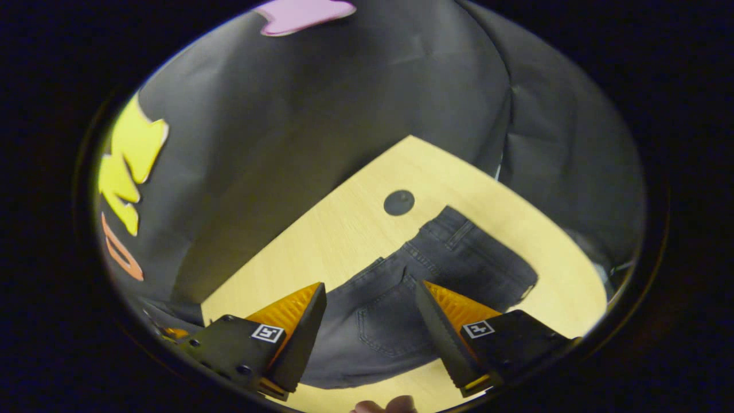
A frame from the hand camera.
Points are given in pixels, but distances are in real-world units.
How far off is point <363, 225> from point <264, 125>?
258 millimetres

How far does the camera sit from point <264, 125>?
228 millimetres

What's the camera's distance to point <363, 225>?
321 millimetres

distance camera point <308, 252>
346 millimetres

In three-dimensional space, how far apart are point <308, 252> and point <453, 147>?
454 millimetres

